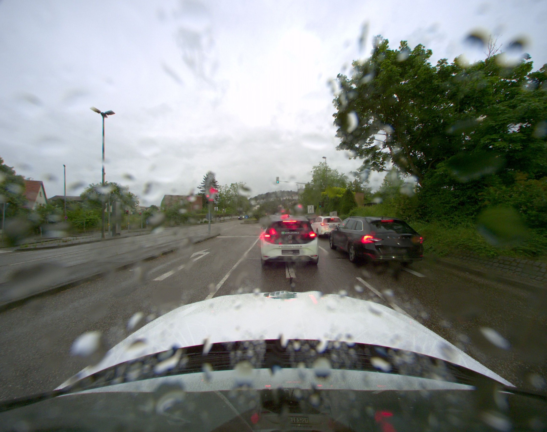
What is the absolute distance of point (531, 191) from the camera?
6217 mm

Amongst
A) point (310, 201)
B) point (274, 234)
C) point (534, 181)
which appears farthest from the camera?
point (310, 201)

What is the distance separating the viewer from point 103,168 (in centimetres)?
1635

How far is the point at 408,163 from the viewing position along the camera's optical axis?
11230mm

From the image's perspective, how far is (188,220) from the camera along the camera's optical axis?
42.4m

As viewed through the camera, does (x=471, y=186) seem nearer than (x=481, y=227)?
No

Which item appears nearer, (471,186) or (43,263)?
(43,263)

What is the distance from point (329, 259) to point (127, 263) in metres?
6.14

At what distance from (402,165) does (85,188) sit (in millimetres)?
87701

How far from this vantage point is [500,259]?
17.7ft

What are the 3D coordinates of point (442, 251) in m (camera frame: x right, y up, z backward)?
(5.69, -1.27, -7.06)

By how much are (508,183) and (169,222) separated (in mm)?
43578

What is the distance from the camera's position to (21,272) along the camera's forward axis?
6018mm

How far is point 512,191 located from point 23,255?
1998 centimetres

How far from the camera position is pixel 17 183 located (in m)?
28.6

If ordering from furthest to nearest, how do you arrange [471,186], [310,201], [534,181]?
1. [310,201]
2. [471,186]
3. [534,181]

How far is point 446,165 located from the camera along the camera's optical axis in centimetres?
824

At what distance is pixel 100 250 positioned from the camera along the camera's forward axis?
10015 millimetres

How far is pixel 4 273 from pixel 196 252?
5394mm

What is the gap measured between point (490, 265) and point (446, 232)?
223cm

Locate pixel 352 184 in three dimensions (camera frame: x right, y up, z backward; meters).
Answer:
(28.60, 11.54, -77.89)

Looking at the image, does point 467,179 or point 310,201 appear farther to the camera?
point 310,201

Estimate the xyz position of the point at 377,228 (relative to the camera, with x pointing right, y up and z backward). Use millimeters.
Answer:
(2740, -365, -5610)
